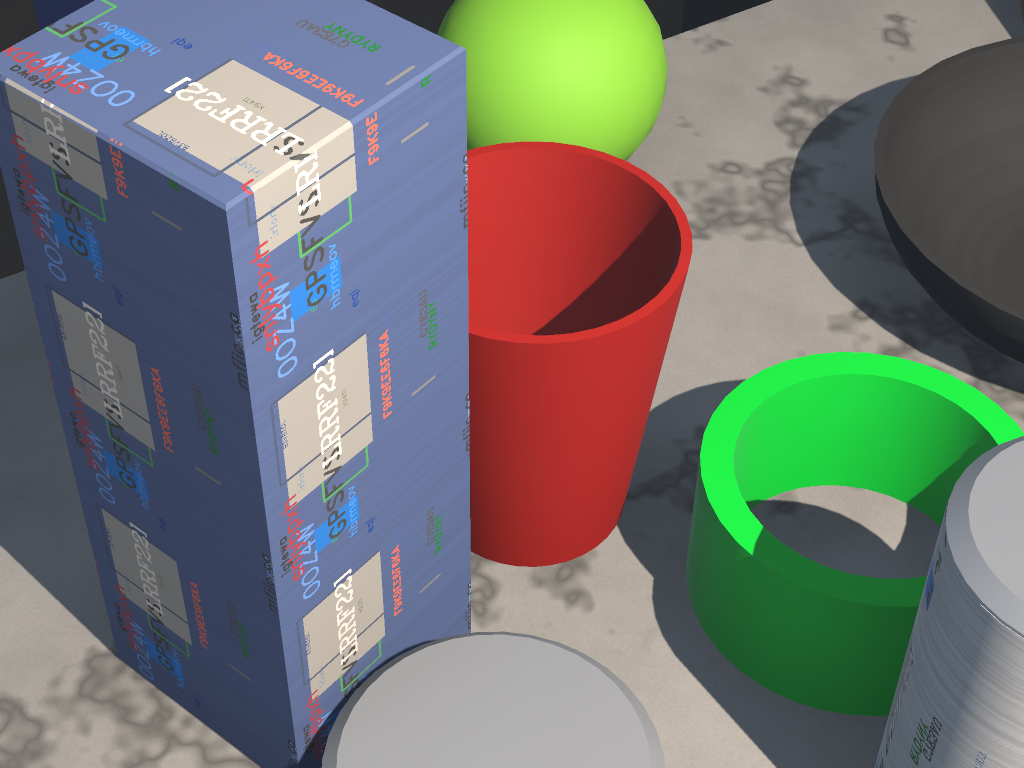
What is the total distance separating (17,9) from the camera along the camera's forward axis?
36.37 inches

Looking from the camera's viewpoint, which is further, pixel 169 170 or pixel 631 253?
pixel 631 253

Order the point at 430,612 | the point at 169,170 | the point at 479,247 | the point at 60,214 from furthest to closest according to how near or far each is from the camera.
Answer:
1. the point at 479,247
2. the point at 430,612
3. the point at 60,214
4. the point at 169,170

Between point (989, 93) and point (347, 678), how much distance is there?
0.335 m

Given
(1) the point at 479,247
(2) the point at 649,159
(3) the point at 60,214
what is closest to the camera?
(3) the point at 60,214

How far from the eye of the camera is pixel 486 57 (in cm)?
60.2

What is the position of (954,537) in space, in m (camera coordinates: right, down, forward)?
(0.094, 0.033, 0.378)

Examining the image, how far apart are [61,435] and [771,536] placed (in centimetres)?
23.0

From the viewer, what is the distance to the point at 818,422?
0.529 m

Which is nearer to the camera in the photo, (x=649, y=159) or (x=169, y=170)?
(x=169, y=170)

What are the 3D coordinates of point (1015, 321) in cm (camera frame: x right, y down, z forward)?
(15.1, -1.9, 53.5)

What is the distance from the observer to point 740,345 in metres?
0.594

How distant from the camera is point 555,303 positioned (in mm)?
533

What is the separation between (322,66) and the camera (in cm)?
36.0

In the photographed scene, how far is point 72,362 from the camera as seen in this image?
1.343 feet

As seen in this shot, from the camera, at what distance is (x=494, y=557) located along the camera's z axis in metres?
0.525

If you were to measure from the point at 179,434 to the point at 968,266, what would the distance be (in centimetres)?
32.5

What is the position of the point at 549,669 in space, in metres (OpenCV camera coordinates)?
(0.010, 0.073, 0.456)

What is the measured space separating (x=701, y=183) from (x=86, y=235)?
12.95 inches

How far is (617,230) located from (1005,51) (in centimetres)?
20.9

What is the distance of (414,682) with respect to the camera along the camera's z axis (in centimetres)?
45.3

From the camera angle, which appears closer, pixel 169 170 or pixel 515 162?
pixel 169 170

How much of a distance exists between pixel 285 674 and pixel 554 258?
0.157 meters
